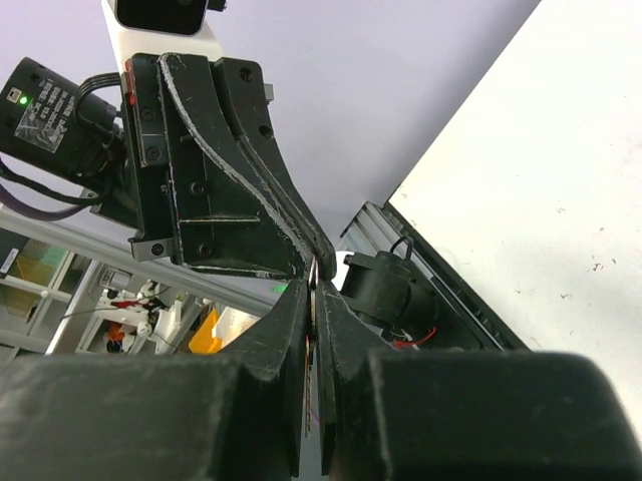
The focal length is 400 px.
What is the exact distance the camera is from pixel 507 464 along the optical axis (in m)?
0.028

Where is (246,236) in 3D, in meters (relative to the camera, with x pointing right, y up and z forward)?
(-0.032, 0.001, 0.173)

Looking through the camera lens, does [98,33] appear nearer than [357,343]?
No

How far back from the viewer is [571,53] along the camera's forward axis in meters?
0.530

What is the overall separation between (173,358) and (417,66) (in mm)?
738

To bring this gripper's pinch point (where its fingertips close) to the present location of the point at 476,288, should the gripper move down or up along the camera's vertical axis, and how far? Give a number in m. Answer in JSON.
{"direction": "down", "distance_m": 0.044}

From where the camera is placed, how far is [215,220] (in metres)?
0.183

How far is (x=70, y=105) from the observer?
223mm

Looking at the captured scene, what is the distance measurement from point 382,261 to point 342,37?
384 mm

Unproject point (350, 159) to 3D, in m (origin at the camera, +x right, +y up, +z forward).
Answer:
(0.059, 0.147, 0.732)

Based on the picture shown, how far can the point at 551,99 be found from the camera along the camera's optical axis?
1.722 ft

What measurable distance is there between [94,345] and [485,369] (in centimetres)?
319.1

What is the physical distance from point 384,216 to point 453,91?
0.853 feet

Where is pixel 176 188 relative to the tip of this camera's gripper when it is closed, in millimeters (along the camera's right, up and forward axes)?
(-64, 42, 34)

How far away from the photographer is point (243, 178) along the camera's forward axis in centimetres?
16.0

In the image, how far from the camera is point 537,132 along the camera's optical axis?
52.3 centimetres

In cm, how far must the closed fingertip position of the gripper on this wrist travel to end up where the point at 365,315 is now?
32.0

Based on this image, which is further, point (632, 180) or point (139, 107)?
point (632, 180)

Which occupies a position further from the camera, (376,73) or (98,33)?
(376,73)

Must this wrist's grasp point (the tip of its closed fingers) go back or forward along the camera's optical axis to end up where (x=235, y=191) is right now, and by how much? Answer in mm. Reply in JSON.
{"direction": "forward", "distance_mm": 27}

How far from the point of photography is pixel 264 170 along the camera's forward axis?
16.9 cm

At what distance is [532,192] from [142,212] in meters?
0.465

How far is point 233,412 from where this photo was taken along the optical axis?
3.7cm

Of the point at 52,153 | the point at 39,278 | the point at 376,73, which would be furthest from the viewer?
the point at 39,278

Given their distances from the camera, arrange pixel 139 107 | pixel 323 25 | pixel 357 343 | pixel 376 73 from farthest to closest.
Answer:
1. pixel 376 73
2. pixel 323 25
3. pixel 139 107
4. pixel 357 343

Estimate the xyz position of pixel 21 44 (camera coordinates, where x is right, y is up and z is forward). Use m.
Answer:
(-0.393, 0.258, 0.517)

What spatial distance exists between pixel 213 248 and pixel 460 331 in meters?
0.387
